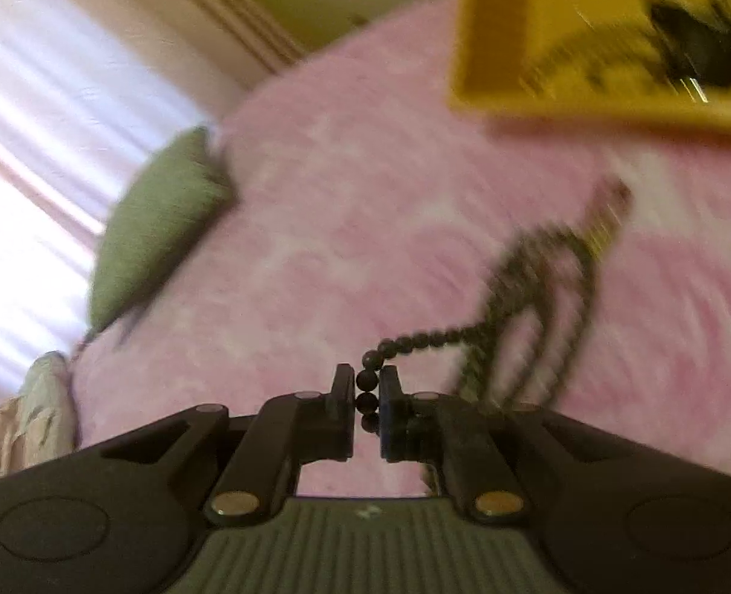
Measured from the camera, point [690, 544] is 44 mm away.
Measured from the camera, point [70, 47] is 1291 mm away.
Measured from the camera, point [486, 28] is 294 mm away.
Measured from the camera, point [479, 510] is 60 mm away.
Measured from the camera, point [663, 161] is 196 mm away.
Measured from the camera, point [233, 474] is 69 mm away.
